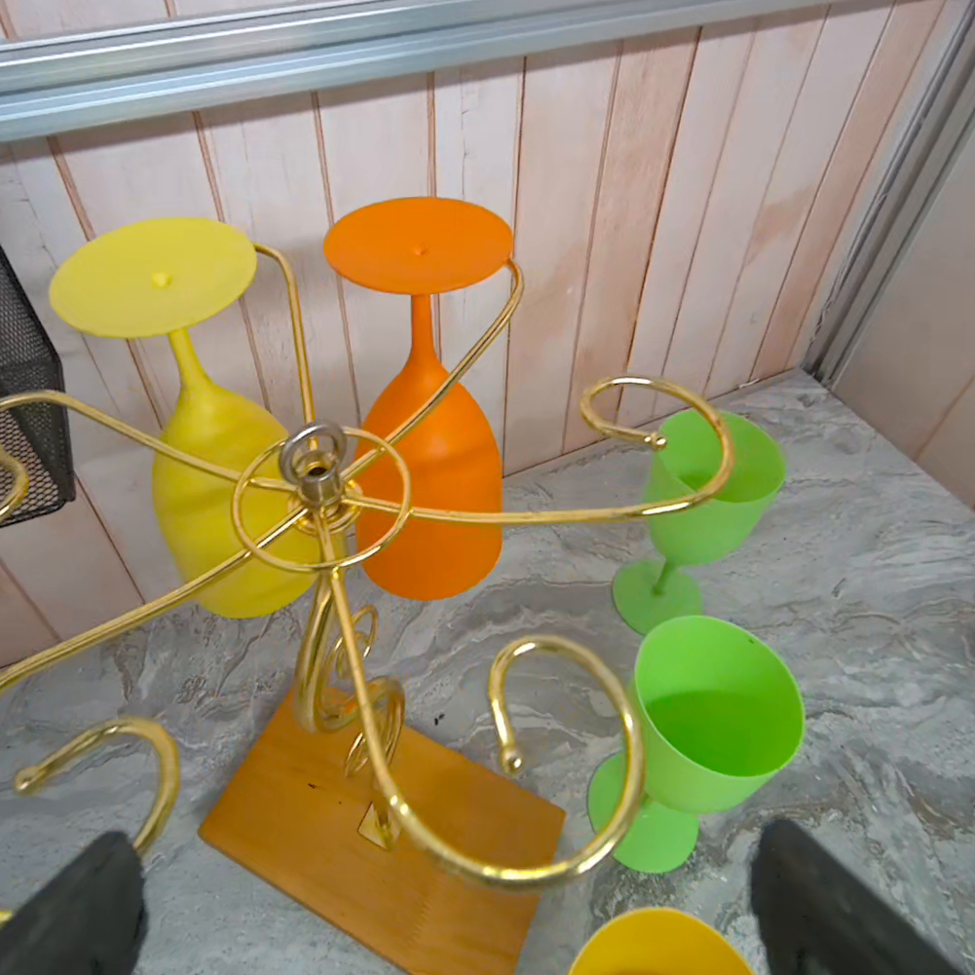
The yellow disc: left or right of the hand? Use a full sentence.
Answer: Compared with the jaws, the yellow disc is off to the left.
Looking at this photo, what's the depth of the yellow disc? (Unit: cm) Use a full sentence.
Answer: The z-distance from the camera to the yellow disc is 24.5 centimetres.
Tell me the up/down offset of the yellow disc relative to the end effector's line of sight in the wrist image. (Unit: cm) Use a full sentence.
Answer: Relative to where the jaws point in the wrist view, the yellow disc is 4.2 centimetres up.
